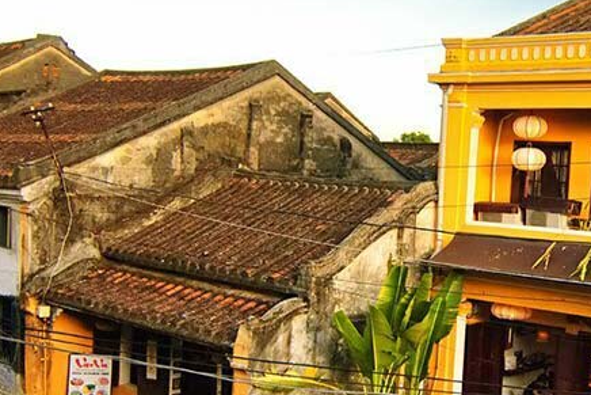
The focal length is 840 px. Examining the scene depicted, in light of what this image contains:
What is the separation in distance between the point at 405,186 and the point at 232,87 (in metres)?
5.27

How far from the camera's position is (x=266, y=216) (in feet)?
50.9

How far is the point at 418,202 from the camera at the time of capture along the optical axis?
47.2 feet

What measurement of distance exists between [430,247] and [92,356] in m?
6.18

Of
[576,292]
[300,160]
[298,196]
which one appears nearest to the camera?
[576,292]

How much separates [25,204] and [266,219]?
4.17 meters

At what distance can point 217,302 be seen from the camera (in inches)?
525

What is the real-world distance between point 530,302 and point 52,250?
28.3 feet

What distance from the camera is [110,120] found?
18.7 meters

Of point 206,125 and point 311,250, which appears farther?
point 206,125

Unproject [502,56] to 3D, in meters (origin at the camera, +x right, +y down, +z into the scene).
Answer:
(3.52, -2.41, 14.03)

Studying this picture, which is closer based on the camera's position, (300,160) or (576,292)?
(576,292)

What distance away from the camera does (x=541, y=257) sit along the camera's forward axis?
12.8 m

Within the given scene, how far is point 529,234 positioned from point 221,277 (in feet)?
16.6

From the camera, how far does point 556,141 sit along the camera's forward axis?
15.0 meters

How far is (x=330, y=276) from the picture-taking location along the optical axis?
42.2ft

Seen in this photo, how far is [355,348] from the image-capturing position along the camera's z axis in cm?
1238

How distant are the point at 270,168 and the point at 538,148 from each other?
6402mm

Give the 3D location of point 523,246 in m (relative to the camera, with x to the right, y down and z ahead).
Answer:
(3.73, 0.80, 13.34)

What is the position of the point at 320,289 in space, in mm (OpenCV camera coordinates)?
(395, 1400, 12741)

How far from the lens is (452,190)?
14523 mm

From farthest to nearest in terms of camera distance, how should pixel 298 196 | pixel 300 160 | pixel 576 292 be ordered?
pixel 300 160 → pixel 298 196 → pixel 576 292

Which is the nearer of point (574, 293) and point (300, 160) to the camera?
point (574, 293)
